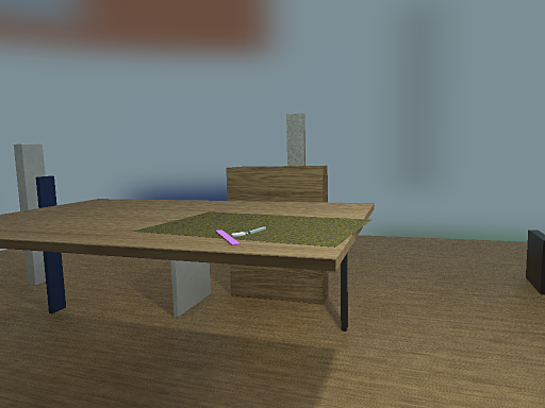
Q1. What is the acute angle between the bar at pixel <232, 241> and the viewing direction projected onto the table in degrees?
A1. 20

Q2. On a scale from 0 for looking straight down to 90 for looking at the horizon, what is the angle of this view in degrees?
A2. 83

